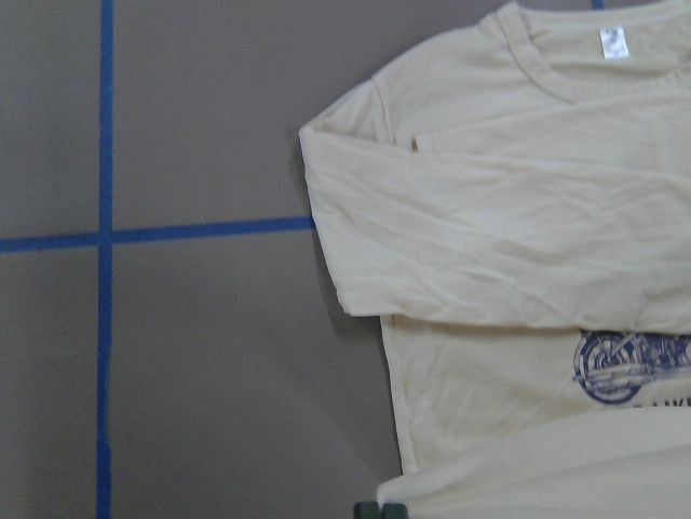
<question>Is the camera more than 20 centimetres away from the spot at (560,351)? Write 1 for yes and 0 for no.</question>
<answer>1</answer>
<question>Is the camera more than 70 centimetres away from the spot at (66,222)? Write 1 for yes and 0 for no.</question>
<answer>0</answer>
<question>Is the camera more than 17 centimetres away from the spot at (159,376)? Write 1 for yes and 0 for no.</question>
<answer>1</answer>
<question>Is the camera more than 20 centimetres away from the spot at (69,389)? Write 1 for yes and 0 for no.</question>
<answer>1</answer>
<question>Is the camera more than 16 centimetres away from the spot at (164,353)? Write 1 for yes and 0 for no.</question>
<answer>1</answer>
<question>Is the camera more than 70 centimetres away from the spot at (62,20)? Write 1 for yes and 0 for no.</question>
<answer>0</answer>
